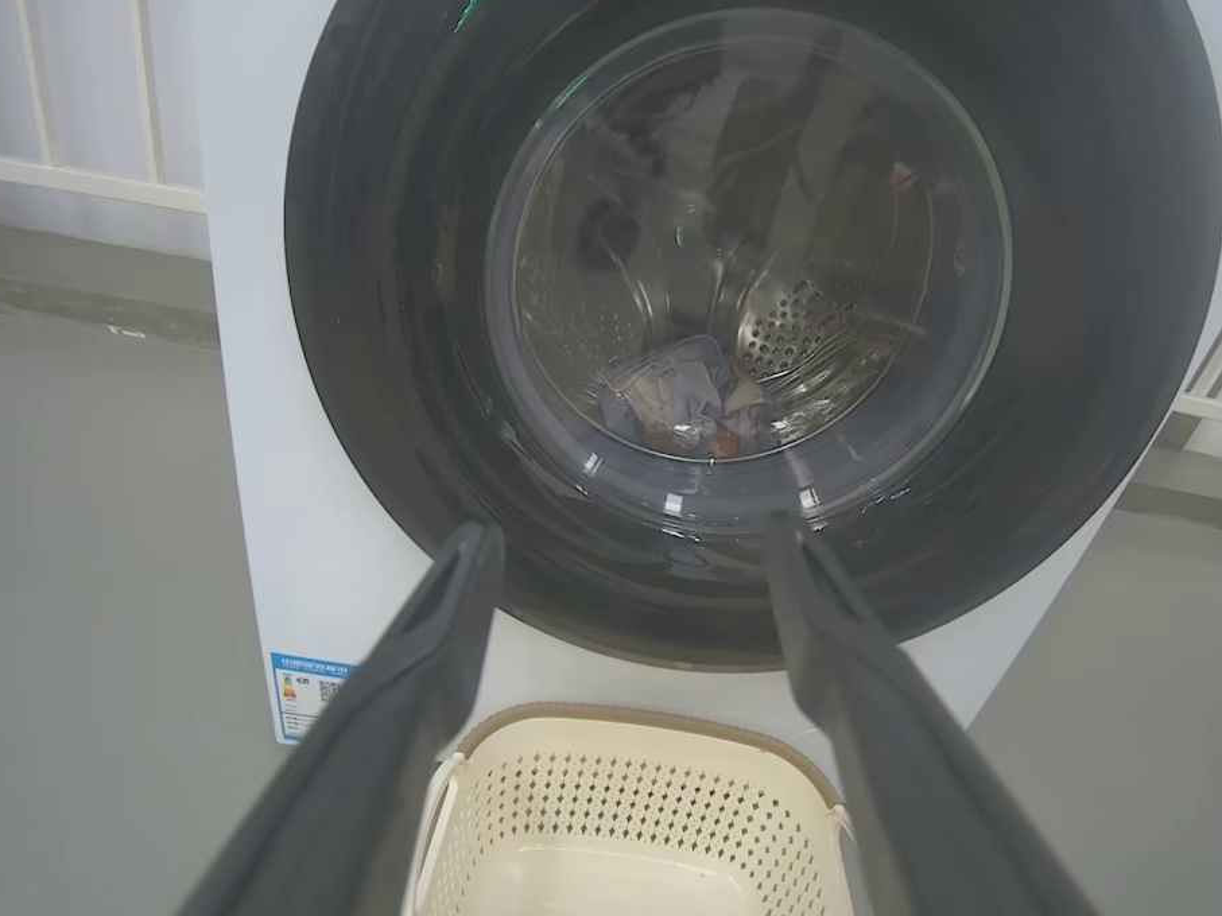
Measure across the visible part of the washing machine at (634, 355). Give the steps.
True span ≈ 52.6 cm
Edge pixels: (222, 355), (1197, 355)
Span in pixels = 1197 - 222 = 975 px
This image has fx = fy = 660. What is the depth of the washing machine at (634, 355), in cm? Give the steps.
Depth = focal length × true span / span in pixels = 660 × 52.6 / 975 = 35.6 cm
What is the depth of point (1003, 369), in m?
0.361
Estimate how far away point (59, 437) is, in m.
0.806
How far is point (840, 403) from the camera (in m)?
0.420
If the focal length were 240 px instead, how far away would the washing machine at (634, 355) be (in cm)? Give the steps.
Depth = focal length × true span / span in pixels = 240 × 52.6 / 975 = 12.9 cm
